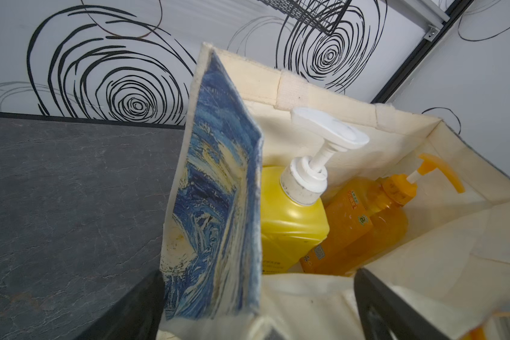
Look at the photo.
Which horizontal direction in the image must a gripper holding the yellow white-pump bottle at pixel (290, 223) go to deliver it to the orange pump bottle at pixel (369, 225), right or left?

Right.

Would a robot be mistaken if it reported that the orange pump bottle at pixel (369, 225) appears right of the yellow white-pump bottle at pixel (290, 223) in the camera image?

No.

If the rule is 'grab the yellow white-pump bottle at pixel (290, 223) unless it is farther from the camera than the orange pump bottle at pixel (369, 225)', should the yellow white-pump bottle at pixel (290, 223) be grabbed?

Yes.

